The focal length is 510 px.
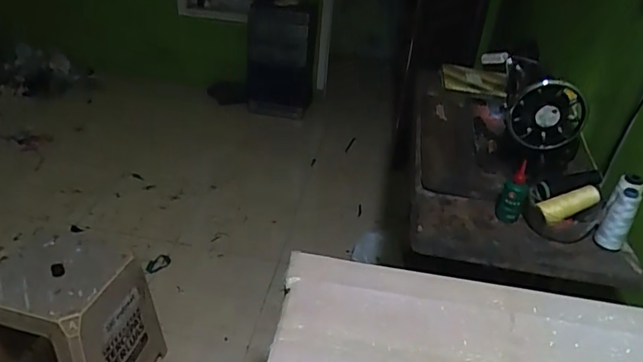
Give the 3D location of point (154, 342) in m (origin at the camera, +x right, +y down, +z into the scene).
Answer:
(-0.477, 0.462, 1.459)

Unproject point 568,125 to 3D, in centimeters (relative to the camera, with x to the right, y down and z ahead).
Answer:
(46.4, -10.5, 96.1)

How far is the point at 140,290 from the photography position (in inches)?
53.17

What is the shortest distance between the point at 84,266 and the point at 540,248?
103.7 centimetres

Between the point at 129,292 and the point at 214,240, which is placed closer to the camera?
the point at 129,292

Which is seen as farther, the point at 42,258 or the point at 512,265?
the point at 42,258

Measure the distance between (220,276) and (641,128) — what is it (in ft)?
4.62

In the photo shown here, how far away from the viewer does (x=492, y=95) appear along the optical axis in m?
1.40

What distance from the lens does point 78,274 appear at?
1.23m

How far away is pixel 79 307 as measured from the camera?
1.12 meters

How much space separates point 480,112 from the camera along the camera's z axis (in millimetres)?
1327

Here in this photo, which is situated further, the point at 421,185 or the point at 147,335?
the point at 147,335

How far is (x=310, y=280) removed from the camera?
76.9 cm

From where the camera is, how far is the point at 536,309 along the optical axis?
0.74m

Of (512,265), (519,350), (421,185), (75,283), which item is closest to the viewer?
(519,350)

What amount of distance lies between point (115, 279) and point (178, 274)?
0.62m

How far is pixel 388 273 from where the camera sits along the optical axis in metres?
0.79

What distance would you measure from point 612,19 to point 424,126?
532 mm

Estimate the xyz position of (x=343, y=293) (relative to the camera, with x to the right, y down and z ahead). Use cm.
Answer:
(3.2, 16.5, 75.2)

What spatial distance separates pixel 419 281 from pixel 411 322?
0.263 ft

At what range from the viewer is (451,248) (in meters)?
0.86

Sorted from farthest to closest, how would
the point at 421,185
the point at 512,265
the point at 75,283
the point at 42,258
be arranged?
the point at 42,258 > the point at 75,283 > the point at 421,185 > the point at 512,265

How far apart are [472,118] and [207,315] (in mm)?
1061
